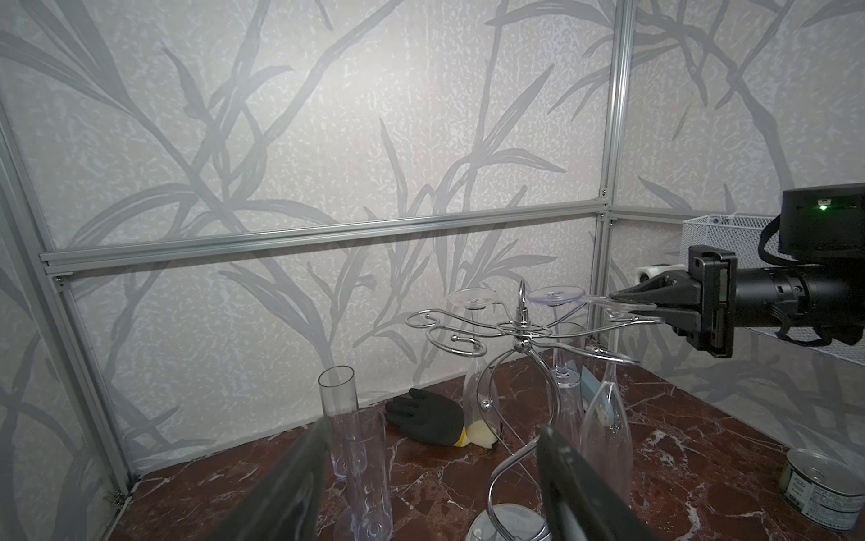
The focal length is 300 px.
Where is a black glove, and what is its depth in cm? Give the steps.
Location: (428, 415)
Opposite edges: (385, 407), (463, 426)
Span in the image = sqrt((463 - 385)^2 + (426 - 407)^2) = 80 px
Physical span: about 17.6 cm
Distance = focal length * physical span / span in the image = 300 * 17.6 / 80 = 66.0 cm
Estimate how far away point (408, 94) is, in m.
0.639
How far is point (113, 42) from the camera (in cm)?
45.9
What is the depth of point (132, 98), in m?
0.481
